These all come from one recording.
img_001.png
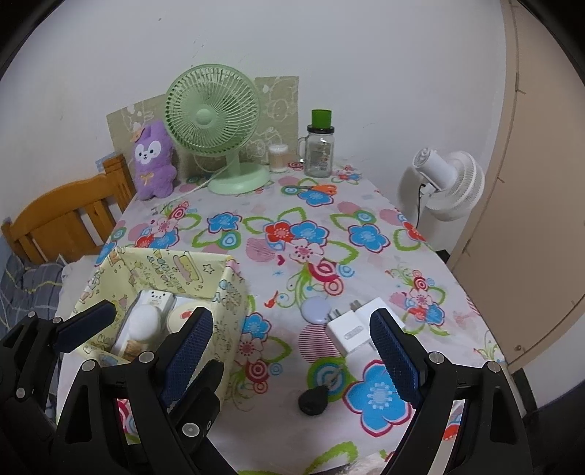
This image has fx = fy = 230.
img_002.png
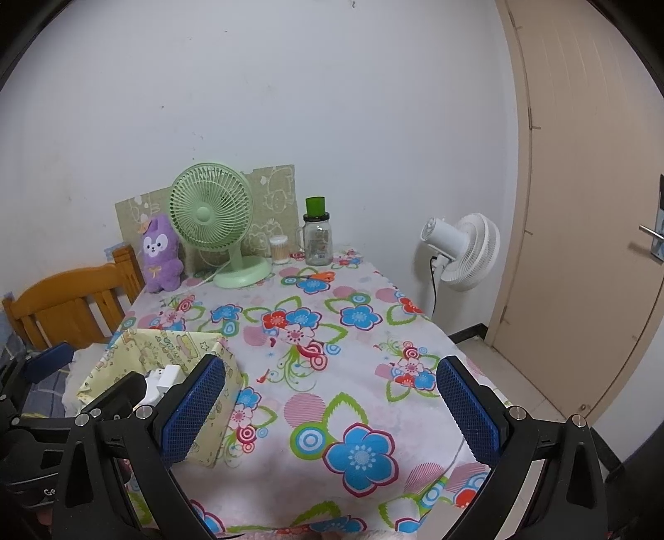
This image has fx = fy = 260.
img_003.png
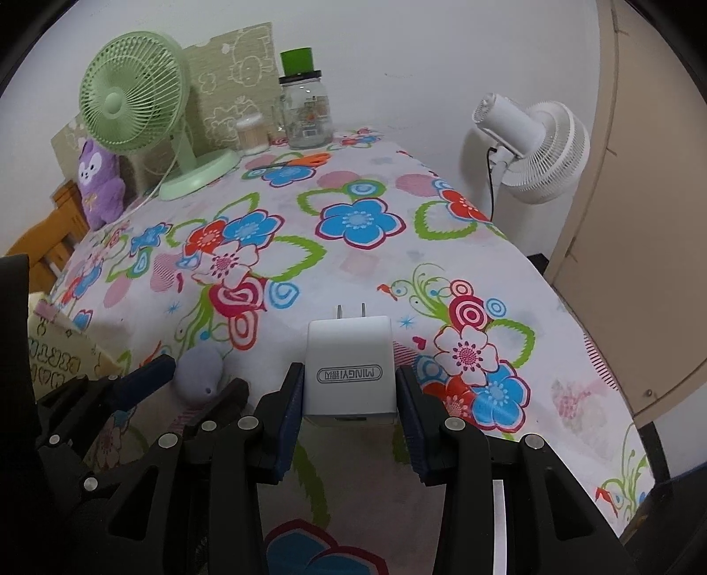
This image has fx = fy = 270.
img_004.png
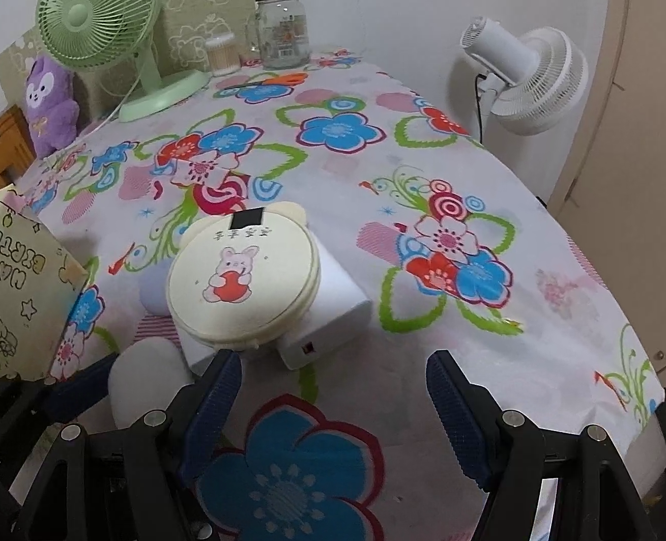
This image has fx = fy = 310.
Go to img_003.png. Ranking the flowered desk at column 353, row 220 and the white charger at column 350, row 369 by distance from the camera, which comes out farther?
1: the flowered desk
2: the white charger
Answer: 1
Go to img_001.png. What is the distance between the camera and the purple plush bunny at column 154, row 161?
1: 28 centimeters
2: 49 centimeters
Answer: 2
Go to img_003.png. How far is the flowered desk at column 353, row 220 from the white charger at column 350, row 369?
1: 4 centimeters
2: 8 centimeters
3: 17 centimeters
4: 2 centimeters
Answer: 3
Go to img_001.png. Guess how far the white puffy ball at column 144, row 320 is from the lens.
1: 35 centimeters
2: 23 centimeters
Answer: 2
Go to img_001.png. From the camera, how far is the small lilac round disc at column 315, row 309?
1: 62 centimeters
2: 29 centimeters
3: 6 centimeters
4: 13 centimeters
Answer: 2
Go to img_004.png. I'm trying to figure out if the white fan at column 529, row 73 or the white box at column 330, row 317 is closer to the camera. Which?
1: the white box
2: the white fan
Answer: 1
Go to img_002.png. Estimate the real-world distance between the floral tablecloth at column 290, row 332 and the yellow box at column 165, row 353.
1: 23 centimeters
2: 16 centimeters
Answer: 1
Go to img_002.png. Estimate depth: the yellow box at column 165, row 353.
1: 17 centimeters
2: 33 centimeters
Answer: 2
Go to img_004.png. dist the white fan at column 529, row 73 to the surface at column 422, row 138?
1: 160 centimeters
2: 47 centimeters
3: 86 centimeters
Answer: 2
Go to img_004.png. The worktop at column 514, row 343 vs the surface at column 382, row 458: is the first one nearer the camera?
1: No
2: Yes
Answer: 1
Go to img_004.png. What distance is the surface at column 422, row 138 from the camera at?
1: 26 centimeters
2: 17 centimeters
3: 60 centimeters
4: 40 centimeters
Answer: 1
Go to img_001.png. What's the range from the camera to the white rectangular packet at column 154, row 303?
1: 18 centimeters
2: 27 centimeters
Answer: 2
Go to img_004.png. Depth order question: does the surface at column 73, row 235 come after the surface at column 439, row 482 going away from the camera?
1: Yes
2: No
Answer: 1
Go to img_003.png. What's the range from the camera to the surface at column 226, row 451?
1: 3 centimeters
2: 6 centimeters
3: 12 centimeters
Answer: 2
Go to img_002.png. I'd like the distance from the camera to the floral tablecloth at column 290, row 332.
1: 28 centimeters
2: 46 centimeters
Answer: 2
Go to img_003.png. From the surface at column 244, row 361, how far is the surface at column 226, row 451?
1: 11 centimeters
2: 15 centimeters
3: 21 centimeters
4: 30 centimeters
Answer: 1
